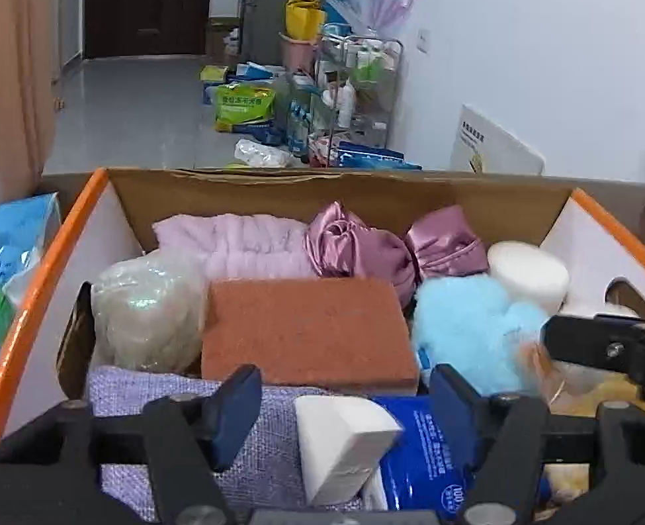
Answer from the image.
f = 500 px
Between the spot at pixel (527, 328) and the spot at pixel (402, 431), the one that lies farther from the camera is the spot at pixel (527, 328).
From where the picture was taken, the spot at pixel (423, 90) is about 1655 millimetres away.
Between the spot at pixel (94, 391) and the spot at pixel (444, 88), the one that lies farther from the camera is the spot at pixel (444, 88).
Looking through the camera, the spot at pixel (78, 18) is about 3565 millimetres away.
The camera's distance to the spot at pixel (378, 357) comes out to 222 millimetres.
The actual distance between the spot at pixel (444, 88) and the spot at pixel (78, 18) is close to 3632 millimetres.
distance from the spot at pixel (527, 328) to the spot at pixel (402, 431) is roughly 104 millimetres
